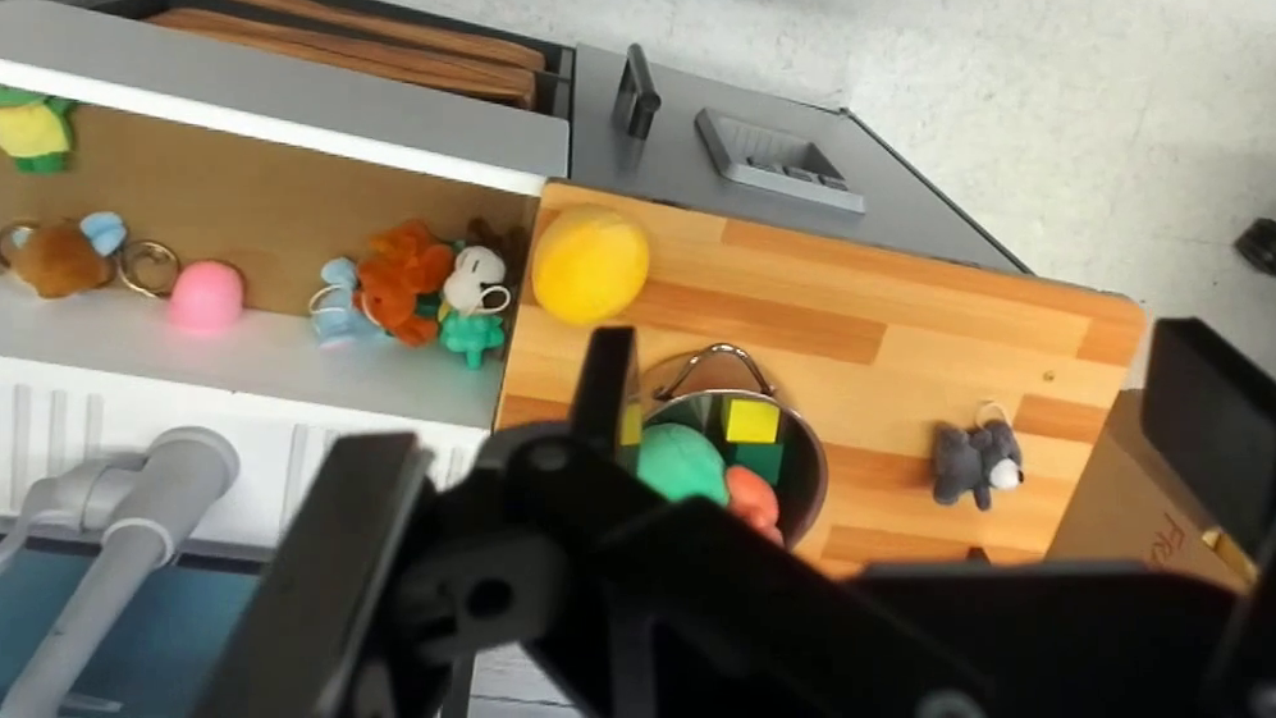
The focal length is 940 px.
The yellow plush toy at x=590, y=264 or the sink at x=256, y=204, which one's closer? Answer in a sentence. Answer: Weighing the sink at x=256, y=204 against the yellow plush toy at x=590, y=264 for camera distance, the nearer is the yellow plush toy.
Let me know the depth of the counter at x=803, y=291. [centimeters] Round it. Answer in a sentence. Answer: Relative to the camera, the counter at x=803, y=291 sits at a depth of 56 cm.
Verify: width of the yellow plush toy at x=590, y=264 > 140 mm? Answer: no
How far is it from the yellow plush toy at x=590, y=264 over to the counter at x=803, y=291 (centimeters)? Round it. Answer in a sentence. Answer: The distance separating the yellow plush toy at x=590, y=264 and the counter at x=803, y=291 is roughly 13 cm.
